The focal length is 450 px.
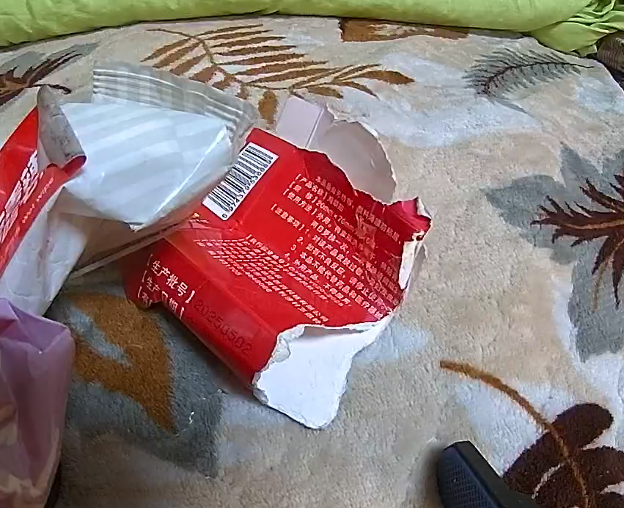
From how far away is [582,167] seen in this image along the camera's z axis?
8.81 inches

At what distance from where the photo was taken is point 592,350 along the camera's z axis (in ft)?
0.444

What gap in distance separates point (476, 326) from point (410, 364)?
0.095 ft

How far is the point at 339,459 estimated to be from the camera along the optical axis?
0.334 ft

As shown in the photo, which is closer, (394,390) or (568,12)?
(394,390)

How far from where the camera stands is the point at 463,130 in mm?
224

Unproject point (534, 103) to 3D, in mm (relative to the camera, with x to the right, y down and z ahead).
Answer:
(157, -108, 275)

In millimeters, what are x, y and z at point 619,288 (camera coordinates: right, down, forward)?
(134, 9, 161)

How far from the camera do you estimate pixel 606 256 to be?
0.174 meters

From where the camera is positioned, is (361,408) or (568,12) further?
(568,12)

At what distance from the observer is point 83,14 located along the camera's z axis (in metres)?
0.279

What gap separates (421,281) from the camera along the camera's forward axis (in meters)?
0.147

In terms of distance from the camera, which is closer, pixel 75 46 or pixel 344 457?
pixel 344 457

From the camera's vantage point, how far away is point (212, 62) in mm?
254

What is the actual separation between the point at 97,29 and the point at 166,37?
71 mm

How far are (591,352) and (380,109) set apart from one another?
0.153 meters

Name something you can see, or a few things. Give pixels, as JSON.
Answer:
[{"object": "torn red box", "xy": [288, 277]}]
